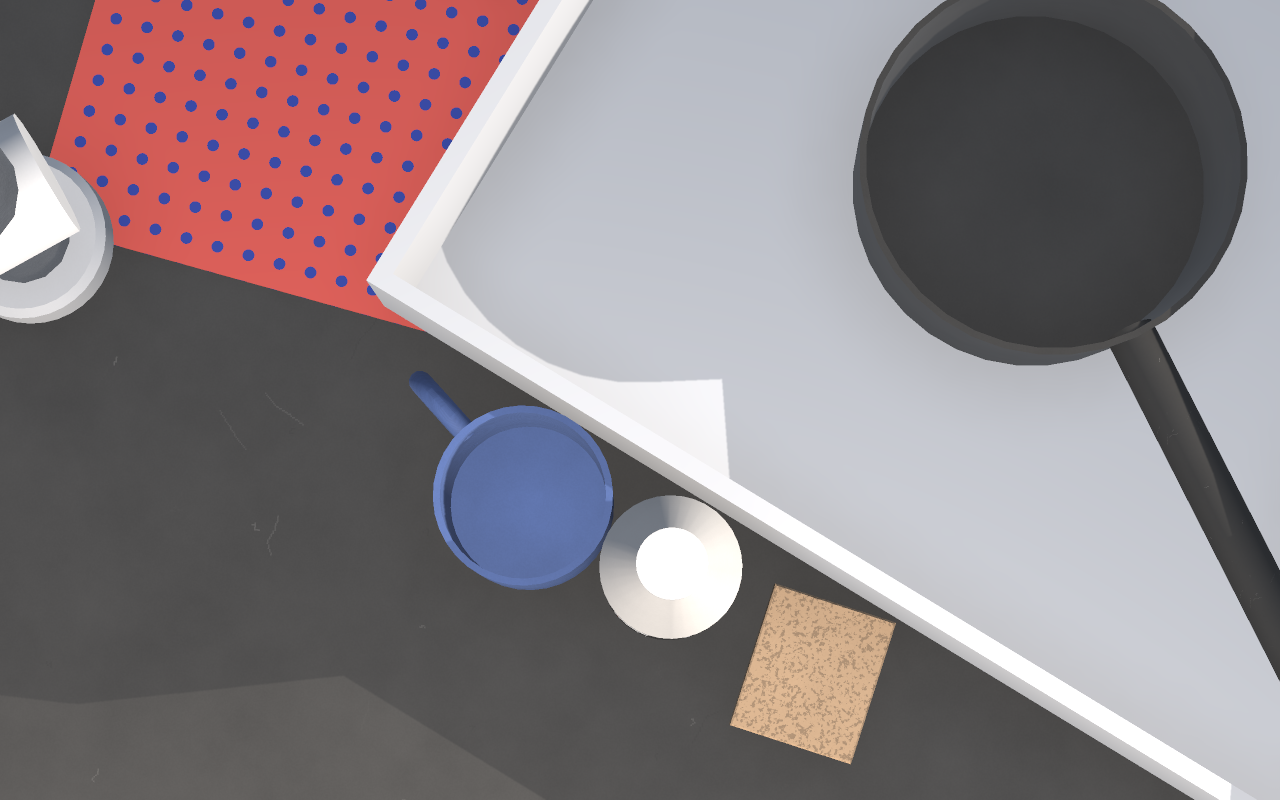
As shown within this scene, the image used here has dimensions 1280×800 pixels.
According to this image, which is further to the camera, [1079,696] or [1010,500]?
[1010,500]

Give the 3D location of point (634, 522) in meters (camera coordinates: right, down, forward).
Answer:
(-0.002, 0.052, 1.630)

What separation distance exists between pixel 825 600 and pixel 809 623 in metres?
0.013

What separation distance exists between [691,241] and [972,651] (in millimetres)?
245

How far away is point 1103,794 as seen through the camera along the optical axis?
5.763 feet

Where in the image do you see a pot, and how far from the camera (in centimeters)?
(1067, 211), 176.6 centimeters

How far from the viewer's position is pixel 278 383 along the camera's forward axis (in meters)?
1.769

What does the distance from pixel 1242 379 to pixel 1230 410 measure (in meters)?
0.015

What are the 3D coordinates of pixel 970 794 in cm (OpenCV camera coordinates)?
(15.1, 18.1, 175.6)

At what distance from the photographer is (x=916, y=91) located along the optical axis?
1.770 m

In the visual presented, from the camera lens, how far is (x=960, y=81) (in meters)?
1.770

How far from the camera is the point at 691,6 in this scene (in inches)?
69.93

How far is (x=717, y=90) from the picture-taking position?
69.82 inches

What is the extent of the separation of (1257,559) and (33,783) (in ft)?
1.850

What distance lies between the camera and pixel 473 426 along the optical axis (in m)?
1.662

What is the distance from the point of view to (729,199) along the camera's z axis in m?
1.770

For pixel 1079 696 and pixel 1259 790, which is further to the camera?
pixel 1259 790

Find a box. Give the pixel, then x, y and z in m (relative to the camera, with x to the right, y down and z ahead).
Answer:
(812,673), at (0.078, 0.124, 1.737)

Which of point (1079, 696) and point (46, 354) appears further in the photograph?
point (46, 354)
